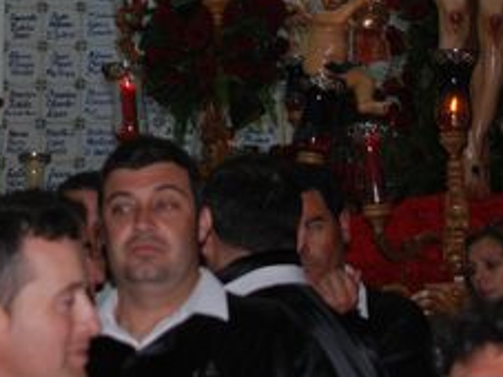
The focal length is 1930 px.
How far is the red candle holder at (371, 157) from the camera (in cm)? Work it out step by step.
Opposite edges: (367, 119), (371, 206)
True size ≈ 31.3 cm
Size in pixels = √((371 − 367)² + (206 − 119)²) = 87 px
Depth = focal length × true size ÷ size in pixels = 1930 × 31.3 ÷ 87 = 694.4 cm
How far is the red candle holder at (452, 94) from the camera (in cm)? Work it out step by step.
Opposite edges: (454, 50), (451, 129)
True size ≈ 30.0 cm
Size in pixels = √((454 − 451)² + (129 − 50)²) = 79 px
Depth = focal length × true size ÷ size in pixels = 1930 × 30.0 ÷ 79 = 732.9 cm
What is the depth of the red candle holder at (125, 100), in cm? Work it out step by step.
Opposite edges: (117, 60), (134, 137)
True size ≈ 31.4 cm
Size in pixels = √((134 − 117)² + (137 − 60)²) = 79 px
Depth = focal length × true size ÷ size in pixels = 1930 × 31.4 ÷ 79 = 767.1 cm
